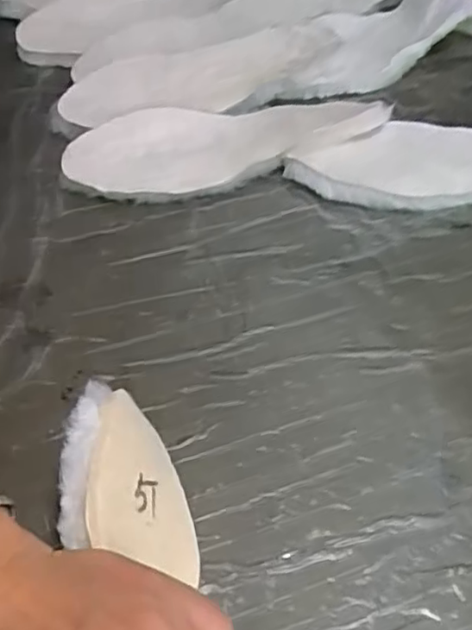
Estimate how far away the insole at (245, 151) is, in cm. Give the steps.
Edges: (71, 141), (378, 127)
Actual span ≈ 25.3 cm
Span in the image = √((378 - 71)² + (141 - 127)²) = 307 px
Focal length ≈ 630 px
Distance = focal length · actual span / span in the image = 630 · 25.3 / 307 = 51.9 cm
